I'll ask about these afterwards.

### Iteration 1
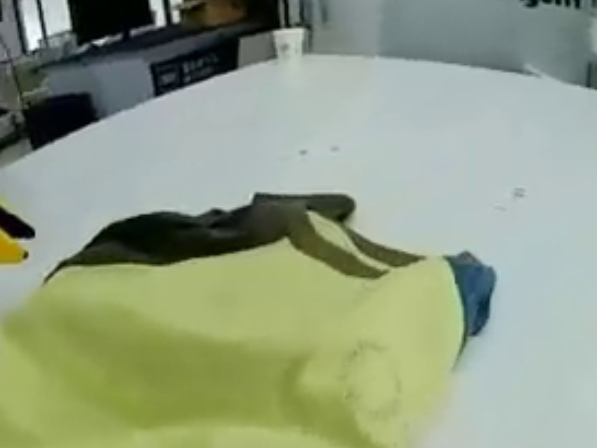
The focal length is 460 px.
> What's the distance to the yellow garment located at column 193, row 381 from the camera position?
approximately 209 mm
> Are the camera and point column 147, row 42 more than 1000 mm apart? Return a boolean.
true
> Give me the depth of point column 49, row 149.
approximately 713 mm

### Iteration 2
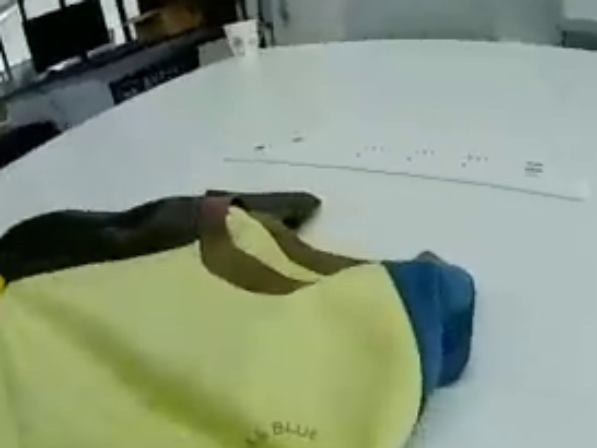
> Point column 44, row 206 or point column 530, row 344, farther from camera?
point column 44, row 206
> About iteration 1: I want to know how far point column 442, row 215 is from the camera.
approximately 379 mm

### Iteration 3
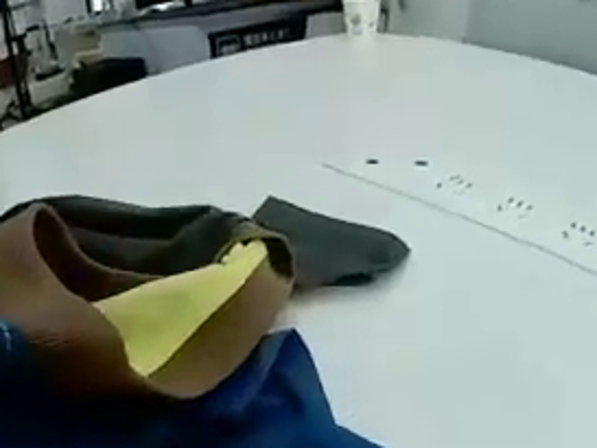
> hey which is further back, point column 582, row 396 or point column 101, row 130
point column 101, row 130
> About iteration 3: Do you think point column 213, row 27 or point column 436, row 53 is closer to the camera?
point column 436, row 53
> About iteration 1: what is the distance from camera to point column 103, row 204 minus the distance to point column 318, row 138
approximately -92 mm

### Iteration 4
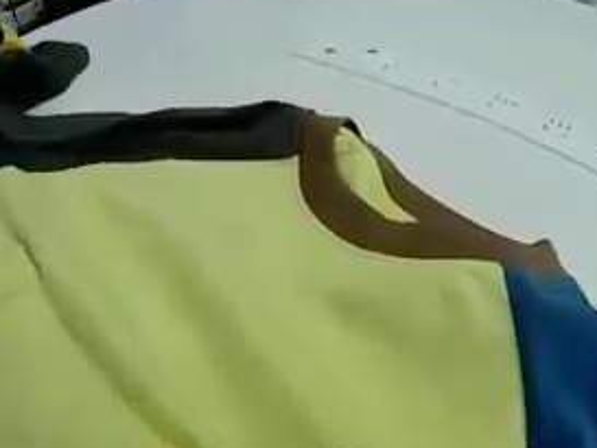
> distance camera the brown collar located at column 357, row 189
approximately 201 mm

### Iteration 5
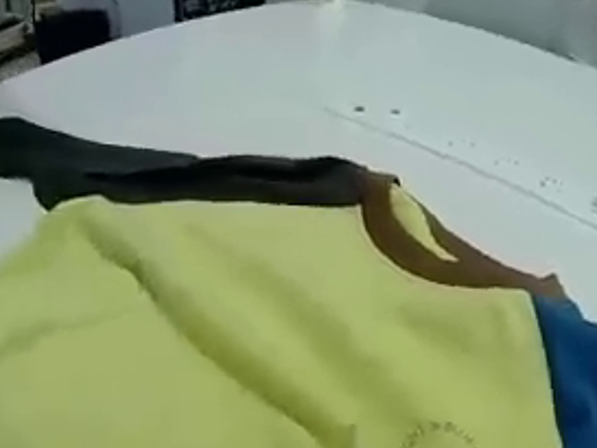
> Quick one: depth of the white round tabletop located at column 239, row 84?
approximately 486 mm
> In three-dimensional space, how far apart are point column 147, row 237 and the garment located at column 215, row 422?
approximately 118 mm
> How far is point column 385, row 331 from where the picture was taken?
approximately 204 mm

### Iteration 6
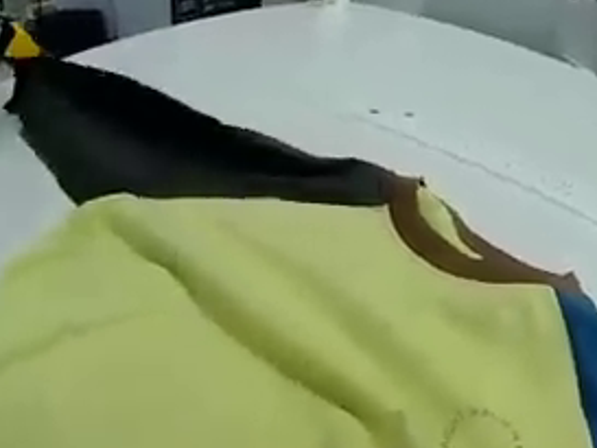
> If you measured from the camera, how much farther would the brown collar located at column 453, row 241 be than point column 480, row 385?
approximately 77 mm
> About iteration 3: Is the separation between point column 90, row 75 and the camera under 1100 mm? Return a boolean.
false
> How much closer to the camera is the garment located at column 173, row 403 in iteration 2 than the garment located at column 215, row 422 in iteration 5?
27 mm
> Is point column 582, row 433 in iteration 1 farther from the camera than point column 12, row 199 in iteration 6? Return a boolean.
false
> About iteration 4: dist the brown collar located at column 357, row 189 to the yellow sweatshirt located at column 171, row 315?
approximately 96 mm
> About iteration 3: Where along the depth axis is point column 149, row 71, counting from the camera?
approximately 2359 mm
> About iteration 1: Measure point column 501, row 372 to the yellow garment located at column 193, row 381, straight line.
approximately 164 mm
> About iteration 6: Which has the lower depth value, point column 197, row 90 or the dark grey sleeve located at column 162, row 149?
the dark grey sleeve located at column 162, row 149
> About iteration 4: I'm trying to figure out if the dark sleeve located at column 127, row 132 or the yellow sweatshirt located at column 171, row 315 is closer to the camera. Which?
the yellow sweatshirt
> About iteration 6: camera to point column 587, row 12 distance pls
approximately 1877 mm
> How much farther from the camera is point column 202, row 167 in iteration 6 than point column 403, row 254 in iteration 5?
80 mm
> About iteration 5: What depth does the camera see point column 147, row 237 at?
approximately 247 mm
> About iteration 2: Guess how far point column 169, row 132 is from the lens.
approximately 564 mm
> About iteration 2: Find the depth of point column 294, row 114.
approximately 452 mm
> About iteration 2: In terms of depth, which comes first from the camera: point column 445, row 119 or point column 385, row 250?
point column 385, row 250
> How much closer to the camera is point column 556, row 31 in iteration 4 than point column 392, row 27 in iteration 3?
1880 mm
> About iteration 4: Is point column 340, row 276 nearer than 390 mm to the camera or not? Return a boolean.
true
